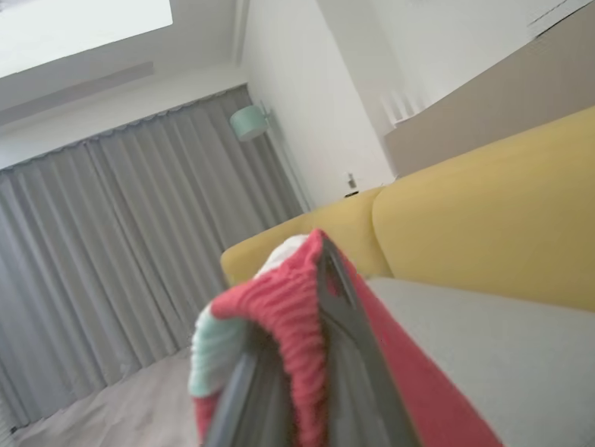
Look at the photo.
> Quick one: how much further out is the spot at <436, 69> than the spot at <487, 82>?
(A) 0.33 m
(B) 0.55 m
(B) 0.55 m
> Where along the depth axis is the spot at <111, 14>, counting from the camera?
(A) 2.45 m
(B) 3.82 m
(A) 2.45 m
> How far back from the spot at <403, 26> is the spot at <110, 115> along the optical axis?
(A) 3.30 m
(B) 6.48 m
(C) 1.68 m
(C) 1.68 m
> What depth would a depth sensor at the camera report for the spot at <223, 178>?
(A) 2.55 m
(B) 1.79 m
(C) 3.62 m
(C) 3.62 m
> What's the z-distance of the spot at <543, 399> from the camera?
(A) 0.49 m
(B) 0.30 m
(A) 0.49 m
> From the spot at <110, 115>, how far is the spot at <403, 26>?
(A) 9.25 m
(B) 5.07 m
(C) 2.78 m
(C) 2.78 m
